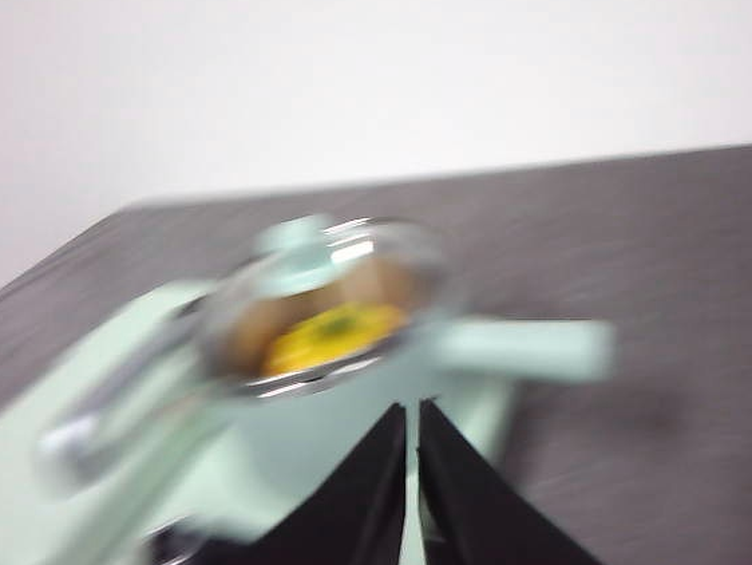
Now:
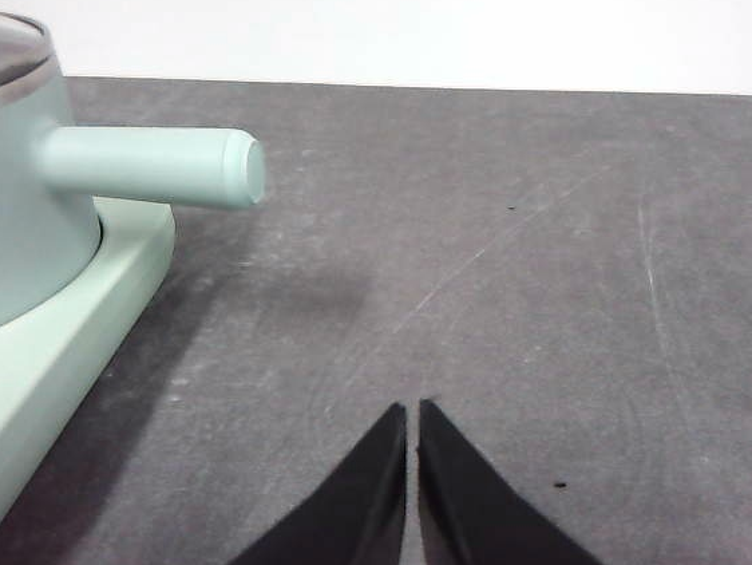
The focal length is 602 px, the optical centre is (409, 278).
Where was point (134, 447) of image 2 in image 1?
hidden
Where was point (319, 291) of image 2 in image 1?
[642, 407]
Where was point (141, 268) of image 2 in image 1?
[507, 406]
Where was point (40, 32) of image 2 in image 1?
[437, 248]
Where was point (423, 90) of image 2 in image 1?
[714, 154]
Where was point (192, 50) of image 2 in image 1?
[488, 148]
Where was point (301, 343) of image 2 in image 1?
[635, 463]
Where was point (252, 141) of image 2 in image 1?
[604, 333]
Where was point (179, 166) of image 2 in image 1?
[551, 358]
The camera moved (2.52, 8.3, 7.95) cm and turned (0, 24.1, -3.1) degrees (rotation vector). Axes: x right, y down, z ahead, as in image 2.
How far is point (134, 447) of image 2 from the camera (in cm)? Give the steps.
Same point in image 1: hidden, so can't triangulate
Depth by eye: about 25.8 cm
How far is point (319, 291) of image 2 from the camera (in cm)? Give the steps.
Same point in image 1: (642, 407)
Lens distortion: small
Without the rotation = (642, 407) rotated by (0, -24.1, 3.1) degrees = (371, 404)
Shift in y = 404 - 291 = 113 px
Pixels from centre = 404 - 278 = 126 px
Depth = (focal length * move down - pixels from centre * move ahead) / shift = (602 * 8.3 - 126 * 7.95) / 113 = (4996.6 - 1001.7) / 113 = 3994.9 / 113 = 35.4 cm
